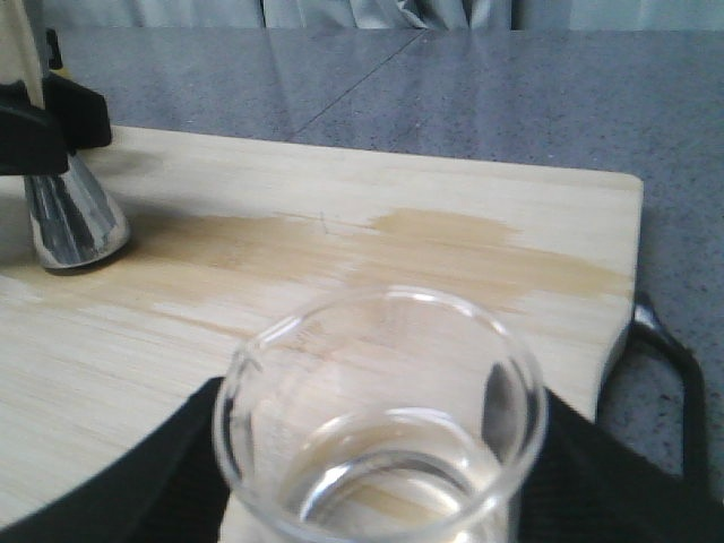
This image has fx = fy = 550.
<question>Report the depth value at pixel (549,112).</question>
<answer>About 0.37 meters from the camera.</answer>
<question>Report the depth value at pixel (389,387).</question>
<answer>About 0.11 meters from the camera.</answer>
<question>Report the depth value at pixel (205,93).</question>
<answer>About 0.47 meters from the camera.</answer>
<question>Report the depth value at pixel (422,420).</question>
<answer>About 0.12 meters from the camera.</answer>
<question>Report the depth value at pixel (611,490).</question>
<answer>About 0.07 meters from the camera.</answer>
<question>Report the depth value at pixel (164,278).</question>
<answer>About 0.22 meters from the camera.</answer>
